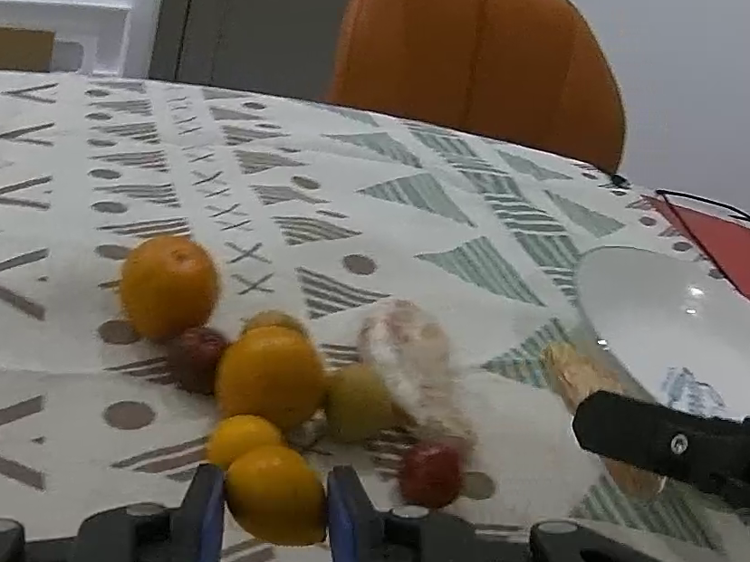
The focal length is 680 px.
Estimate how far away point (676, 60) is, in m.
1.056
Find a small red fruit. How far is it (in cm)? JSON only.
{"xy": [429, 475], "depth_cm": 21.9}
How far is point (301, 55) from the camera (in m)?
1.668
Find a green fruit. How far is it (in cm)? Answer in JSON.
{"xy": [359, 405], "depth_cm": 23.8}
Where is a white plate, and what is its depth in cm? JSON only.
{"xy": [696, 344], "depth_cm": 35.8}
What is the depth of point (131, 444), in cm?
22.3
